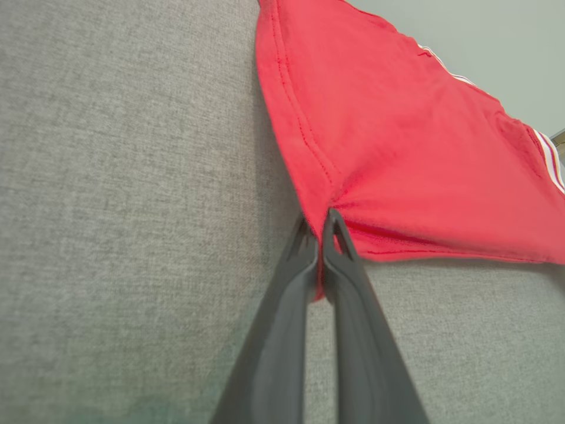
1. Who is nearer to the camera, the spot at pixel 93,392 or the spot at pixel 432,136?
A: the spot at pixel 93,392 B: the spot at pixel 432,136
A
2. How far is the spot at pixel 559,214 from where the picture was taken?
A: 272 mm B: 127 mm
A
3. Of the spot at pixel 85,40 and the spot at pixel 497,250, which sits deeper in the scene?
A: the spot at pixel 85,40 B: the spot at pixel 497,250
B
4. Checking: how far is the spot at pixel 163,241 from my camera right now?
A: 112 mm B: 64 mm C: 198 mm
A
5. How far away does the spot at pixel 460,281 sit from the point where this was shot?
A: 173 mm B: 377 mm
A
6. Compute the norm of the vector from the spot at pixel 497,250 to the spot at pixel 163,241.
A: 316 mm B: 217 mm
B
